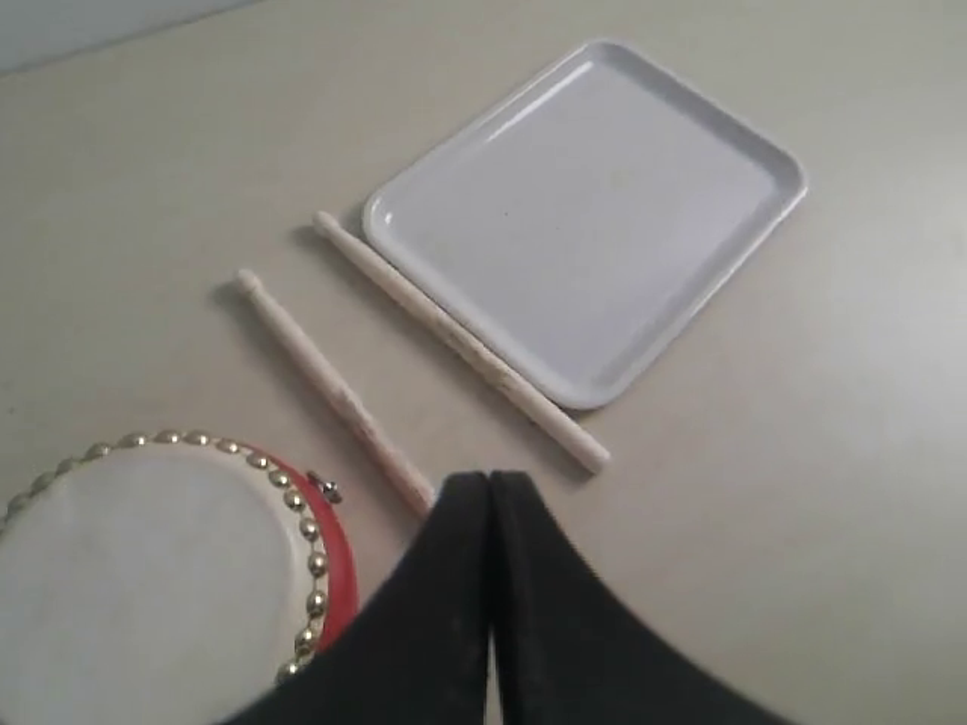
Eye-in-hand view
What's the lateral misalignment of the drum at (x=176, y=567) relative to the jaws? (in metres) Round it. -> Maybe 0.11 metres left.
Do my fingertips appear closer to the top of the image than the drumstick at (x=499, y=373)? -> No.
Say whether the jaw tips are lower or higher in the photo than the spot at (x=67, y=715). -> The jaw tips are higher in the photo.
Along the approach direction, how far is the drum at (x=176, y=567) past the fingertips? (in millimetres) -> Close to 111 millimetres.
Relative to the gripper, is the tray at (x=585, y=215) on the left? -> no
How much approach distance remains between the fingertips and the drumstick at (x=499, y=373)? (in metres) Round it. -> Roughly 0.28 metres.
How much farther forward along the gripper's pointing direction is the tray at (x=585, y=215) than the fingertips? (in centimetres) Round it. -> The tray at (x=585, y=215): 38 centimetres.
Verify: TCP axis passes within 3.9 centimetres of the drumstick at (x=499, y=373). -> no
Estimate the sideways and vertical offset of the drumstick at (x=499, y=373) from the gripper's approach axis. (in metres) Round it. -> Move 0.01 metres right and 0.10 metres down.
